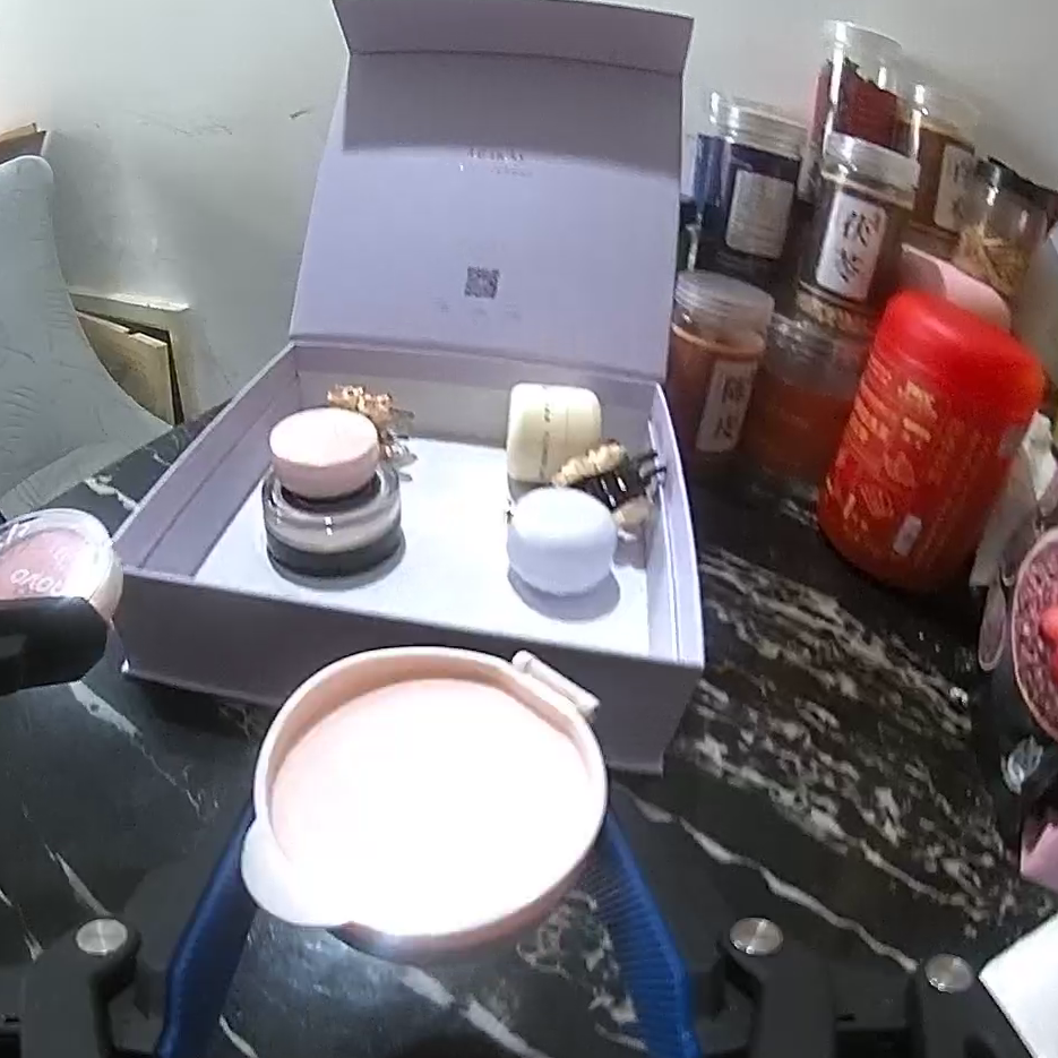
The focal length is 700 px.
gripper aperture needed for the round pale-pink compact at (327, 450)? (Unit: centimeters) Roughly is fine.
5 centimeters, roughly.
